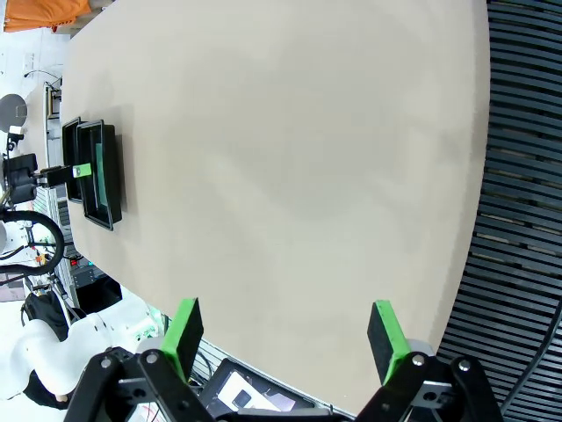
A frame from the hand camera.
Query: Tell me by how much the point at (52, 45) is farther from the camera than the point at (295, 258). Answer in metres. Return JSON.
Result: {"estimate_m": 1.908}
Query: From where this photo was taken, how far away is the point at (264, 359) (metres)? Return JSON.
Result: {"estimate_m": 0.396}
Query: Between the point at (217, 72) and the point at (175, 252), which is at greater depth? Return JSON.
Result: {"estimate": "point at (175, 252)"}
